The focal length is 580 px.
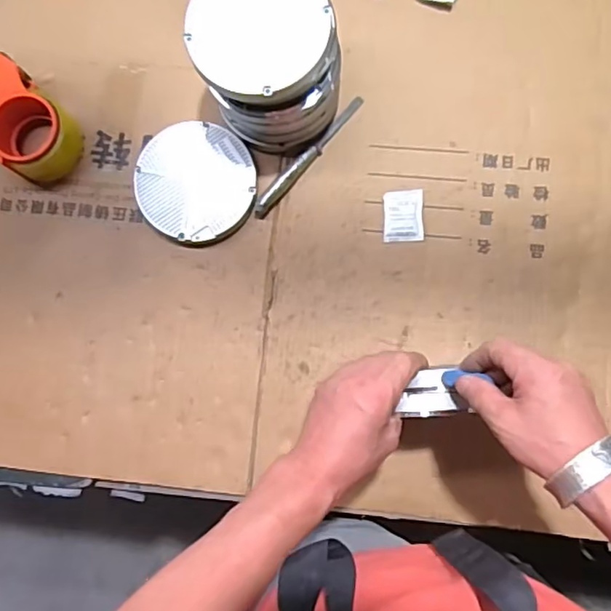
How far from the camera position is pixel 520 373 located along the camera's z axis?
0.420 meters

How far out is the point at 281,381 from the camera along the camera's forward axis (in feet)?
2.090

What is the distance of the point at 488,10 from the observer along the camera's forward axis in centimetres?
65.5

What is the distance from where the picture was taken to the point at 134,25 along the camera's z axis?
69.1 centimetres

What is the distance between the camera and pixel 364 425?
0.459 m

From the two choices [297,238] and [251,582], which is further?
[297,238]

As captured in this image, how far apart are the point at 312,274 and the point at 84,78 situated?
361 mm

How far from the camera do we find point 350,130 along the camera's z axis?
2.168 feet

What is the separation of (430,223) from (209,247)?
248 mm

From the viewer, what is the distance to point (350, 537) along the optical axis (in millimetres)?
608

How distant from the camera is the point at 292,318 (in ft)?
2.113

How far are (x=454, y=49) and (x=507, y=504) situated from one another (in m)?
0.504

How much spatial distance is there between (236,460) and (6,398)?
10.47 inches

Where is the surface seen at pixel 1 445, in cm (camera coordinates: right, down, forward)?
(-33.5, 15.4, 63.9)

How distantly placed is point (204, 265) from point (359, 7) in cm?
34.9

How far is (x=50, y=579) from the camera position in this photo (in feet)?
4.435

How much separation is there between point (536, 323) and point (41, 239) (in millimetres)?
562

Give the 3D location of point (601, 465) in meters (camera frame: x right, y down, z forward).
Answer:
(0.197, 0.107, 0.387)

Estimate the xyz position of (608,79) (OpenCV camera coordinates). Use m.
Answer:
(0.337, -0.251, 0.646)

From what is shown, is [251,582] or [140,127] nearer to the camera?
[251,582]
